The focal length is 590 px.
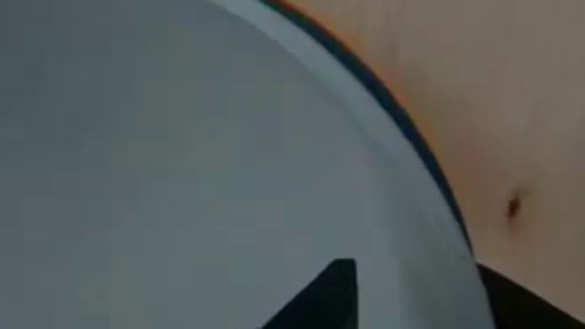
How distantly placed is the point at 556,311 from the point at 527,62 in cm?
12.5

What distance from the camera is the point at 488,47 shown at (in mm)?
185

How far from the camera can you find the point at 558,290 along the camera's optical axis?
188 mm

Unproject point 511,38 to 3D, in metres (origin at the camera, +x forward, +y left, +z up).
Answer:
(0.184, -0.071, 0.041)

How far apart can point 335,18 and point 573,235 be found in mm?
106

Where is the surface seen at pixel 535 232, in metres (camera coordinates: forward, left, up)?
(0.187, -0.081, -0.022)

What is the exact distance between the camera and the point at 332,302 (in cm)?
8.3

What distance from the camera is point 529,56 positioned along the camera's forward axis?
0.184 meters

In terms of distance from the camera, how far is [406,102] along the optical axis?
0.188m

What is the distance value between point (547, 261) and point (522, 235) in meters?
0.012

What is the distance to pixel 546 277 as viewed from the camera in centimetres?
18.8

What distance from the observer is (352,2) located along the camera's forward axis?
0.188 m

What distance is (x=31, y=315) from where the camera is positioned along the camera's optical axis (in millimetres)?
148

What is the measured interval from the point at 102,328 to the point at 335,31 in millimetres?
111
